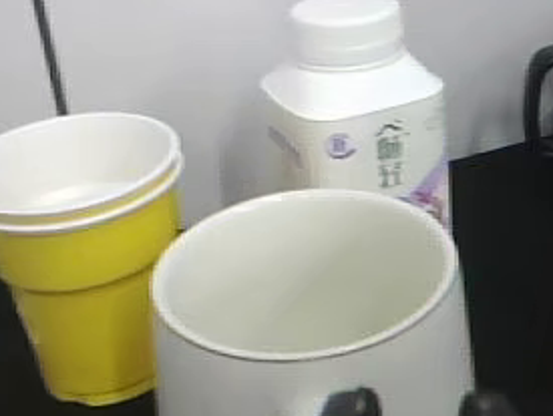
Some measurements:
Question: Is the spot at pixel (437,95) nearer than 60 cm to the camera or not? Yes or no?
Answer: Yes

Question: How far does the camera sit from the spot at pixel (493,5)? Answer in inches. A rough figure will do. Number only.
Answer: 18

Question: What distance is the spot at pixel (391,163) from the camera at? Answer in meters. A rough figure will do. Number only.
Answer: 0.34

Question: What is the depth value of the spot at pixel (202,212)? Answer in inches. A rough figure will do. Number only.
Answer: 18

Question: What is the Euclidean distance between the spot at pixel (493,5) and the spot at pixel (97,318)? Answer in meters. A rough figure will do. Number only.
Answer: 0.24

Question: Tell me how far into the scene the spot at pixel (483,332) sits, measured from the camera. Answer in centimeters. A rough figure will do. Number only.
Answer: 36

